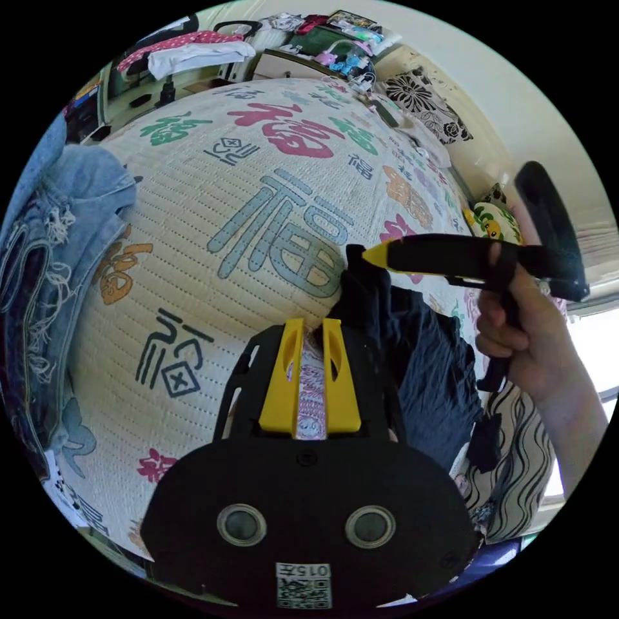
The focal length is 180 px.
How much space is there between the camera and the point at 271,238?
0.178 meters

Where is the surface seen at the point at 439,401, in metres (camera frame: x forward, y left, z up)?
(0.280, -0.251, -0.168)

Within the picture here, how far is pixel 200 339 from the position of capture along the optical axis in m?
0.134

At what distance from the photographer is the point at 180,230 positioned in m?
0.133

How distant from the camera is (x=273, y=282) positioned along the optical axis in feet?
0.566

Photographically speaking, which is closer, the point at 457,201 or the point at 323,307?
the point at 323,307

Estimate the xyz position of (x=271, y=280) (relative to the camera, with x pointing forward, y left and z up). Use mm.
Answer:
(172, 39, 34)

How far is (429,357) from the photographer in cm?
26.8

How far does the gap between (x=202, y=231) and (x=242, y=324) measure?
0.322 ft

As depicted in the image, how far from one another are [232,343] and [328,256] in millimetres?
144

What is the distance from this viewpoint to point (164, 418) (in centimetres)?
10.8

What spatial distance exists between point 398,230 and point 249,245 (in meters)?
0.270

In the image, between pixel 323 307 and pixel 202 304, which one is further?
pixel 323 307

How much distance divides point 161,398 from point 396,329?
26.6cm

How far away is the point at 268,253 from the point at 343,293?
0.094 metres

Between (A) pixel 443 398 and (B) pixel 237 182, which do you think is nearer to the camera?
(B) pixel 237 182

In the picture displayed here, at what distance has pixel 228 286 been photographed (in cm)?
15.1

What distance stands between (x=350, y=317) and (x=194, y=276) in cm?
16.0

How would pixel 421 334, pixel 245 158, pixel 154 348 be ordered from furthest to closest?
pixel 421 334 → pixel 245 158 → pixel 154 348

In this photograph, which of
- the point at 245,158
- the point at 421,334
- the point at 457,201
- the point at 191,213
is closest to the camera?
the point at 191,213

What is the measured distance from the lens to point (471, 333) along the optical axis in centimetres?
42.8

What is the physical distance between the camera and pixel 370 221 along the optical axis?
0.258m

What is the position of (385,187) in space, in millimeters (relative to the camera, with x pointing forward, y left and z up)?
(312, -159, 274)
